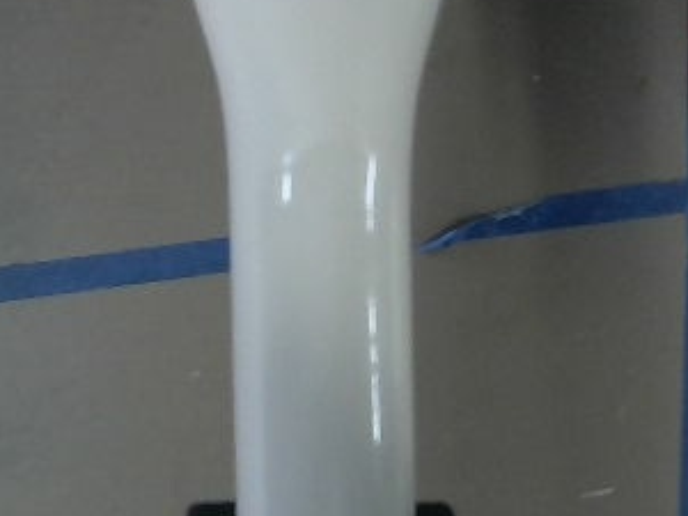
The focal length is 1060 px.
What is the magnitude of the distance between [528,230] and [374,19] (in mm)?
171

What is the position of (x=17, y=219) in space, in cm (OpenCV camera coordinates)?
(-8.6, -1.0, 27.2)

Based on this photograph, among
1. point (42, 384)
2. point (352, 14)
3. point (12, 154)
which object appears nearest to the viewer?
point (352, 14)

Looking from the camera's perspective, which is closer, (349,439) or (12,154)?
(349,439)

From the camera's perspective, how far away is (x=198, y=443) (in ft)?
0.998

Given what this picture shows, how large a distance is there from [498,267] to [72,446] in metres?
0.129

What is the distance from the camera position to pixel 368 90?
0.442ft

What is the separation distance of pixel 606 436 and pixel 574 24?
12.4 cm

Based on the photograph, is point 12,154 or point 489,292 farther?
point 489,292

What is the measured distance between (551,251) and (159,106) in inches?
4.52

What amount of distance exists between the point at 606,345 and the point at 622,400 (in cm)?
1.9

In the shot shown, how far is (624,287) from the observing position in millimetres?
306

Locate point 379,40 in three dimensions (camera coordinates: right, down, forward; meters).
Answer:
(0.005, -0.028, 0.134)

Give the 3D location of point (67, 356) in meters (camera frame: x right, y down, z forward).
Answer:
(-0.076, 0.027, 0.288)

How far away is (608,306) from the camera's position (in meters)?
0.308

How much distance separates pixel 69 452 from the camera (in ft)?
0.980

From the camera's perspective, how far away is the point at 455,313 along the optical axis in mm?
302

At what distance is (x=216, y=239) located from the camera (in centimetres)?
28.3

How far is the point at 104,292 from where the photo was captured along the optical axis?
0.283 m

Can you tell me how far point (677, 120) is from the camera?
0.290 m

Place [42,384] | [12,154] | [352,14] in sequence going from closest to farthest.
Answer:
[352,14] → [12,154] → [42,384]

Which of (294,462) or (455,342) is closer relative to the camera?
(294,462)
